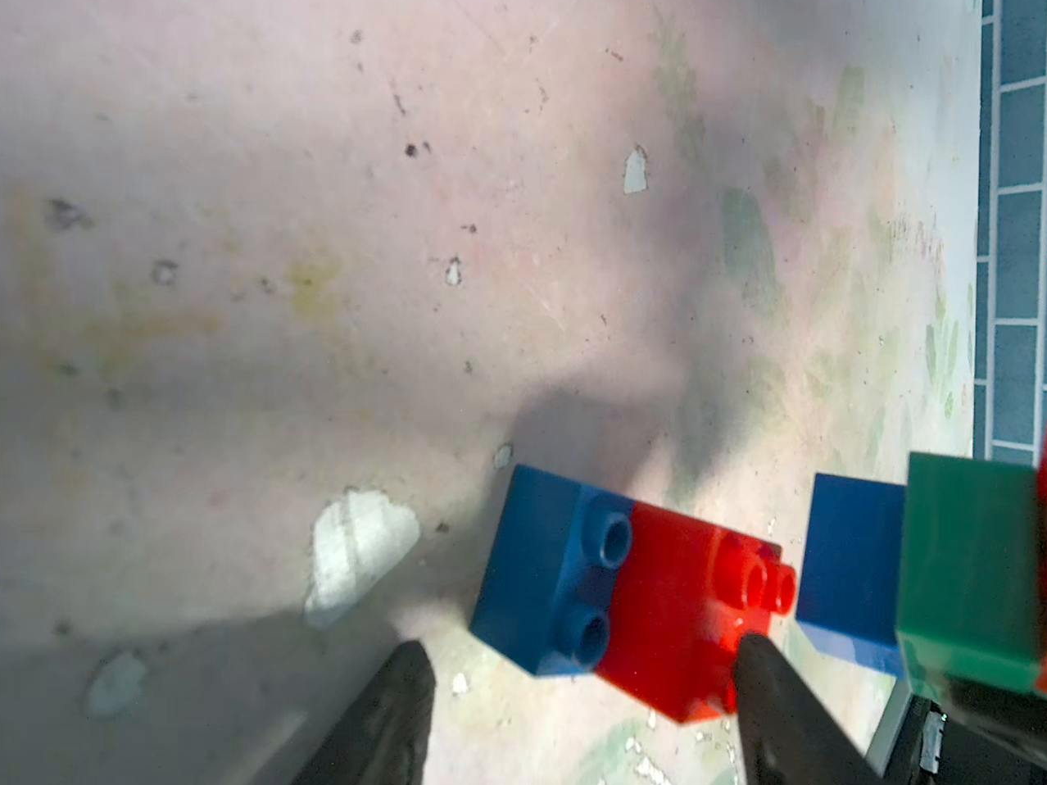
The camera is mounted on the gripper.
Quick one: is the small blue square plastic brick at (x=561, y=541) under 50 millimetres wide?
yep
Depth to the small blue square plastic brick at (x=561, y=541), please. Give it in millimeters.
90 millimetres
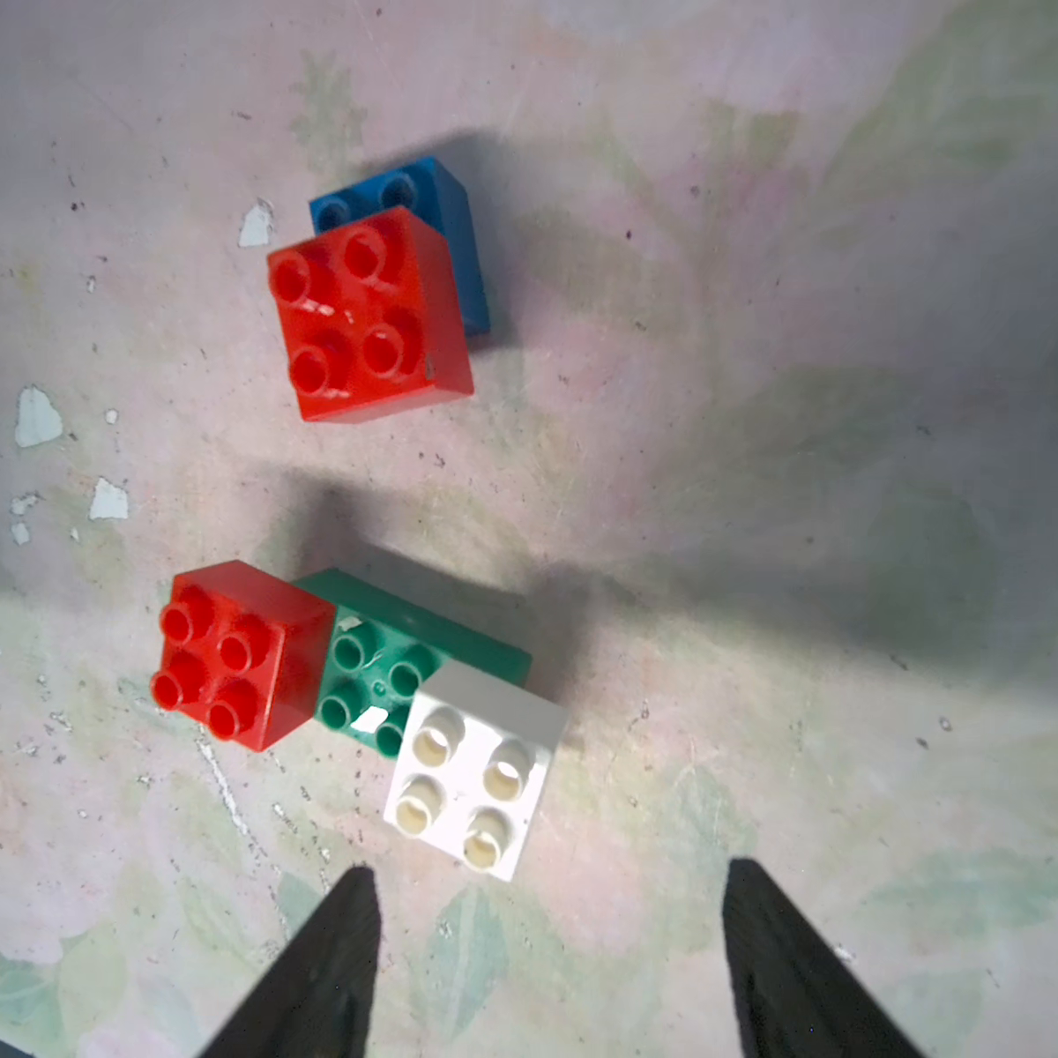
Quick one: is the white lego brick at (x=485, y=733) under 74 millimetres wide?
yep
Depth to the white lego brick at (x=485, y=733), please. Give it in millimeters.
125 millimetres
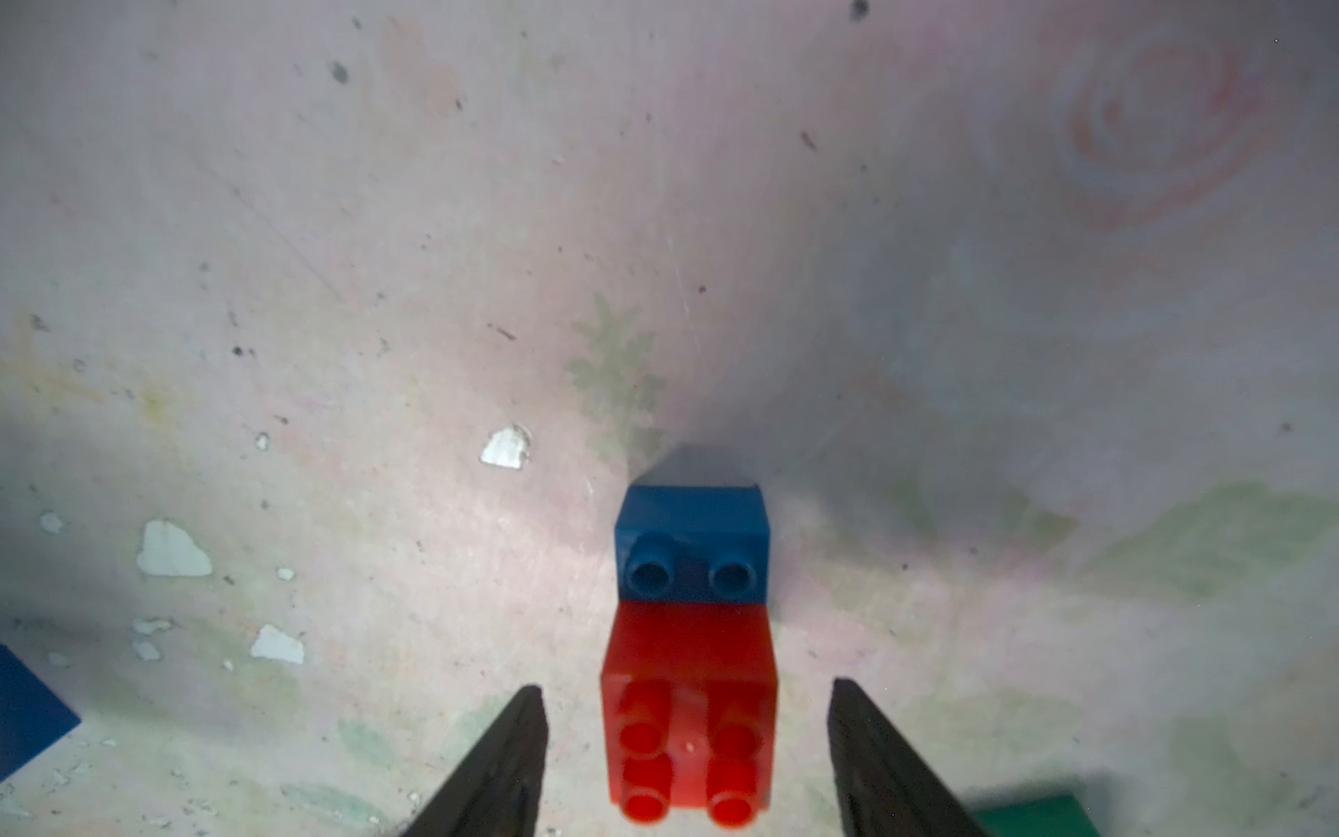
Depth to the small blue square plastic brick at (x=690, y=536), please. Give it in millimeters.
94 millimetres
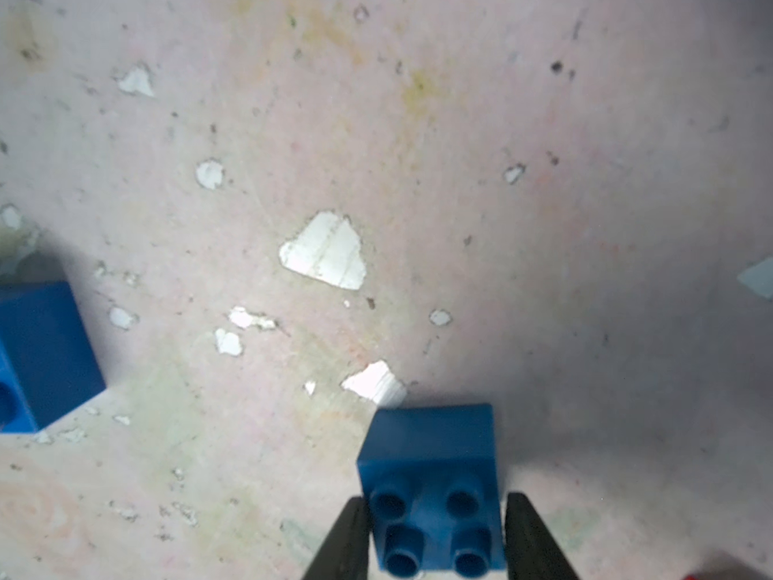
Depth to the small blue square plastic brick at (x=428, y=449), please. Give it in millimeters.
88 millimetres
